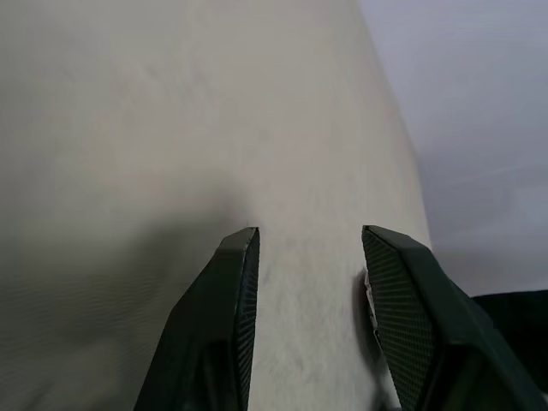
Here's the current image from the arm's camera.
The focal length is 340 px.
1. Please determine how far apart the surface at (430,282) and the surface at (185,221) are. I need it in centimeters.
around 7.7 cm
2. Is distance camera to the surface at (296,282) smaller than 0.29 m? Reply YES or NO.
YES
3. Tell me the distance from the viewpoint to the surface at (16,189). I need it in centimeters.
around 7.7 cm
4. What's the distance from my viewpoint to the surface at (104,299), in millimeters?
around 84 mm
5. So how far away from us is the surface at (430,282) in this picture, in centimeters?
around 6.8 cm
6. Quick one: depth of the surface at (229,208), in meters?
around 0.134 m
